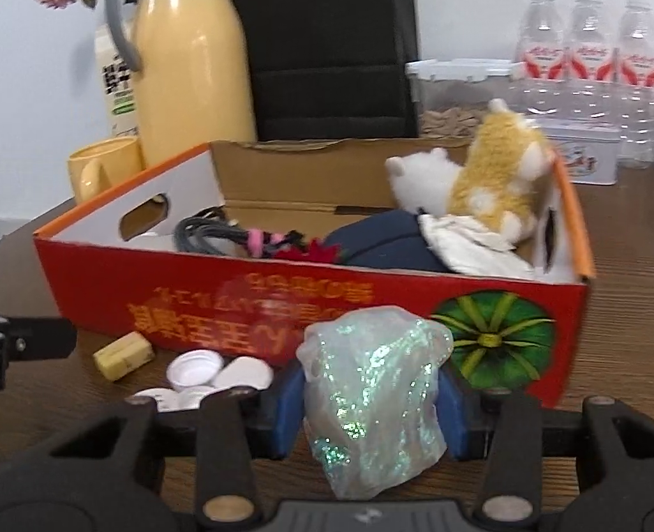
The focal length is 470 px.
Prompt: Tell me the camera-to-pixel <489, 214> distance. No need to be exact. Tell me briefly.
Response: About 31 cm from the camera.

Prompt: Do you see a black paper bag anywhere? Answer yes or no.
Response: no

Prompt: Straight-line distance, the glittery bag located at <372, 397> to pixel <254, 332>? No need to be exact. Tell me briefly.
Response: Approximately 12 cm.

